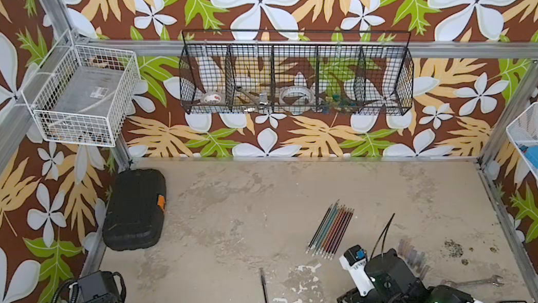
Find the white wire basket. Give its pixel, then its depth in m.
(74, 108), 0.830 m
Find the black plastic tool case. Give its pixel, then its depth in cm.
(135, 212), 101.9 cm
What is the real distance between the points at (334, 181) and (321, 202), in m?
0.107
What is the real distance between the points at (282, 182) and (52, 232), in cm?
62.2
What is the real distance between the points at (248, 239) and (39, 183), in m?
0.511
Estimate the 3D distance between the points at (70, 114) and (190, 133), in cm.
44.9
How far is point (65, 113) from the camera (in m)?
0.758
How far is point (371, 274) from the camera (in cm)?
63.5
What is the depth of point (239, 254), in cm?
101.5
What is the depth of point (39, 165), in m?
0.847
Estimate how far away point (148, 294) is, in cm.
94.2
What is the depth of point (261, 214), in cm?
109.8
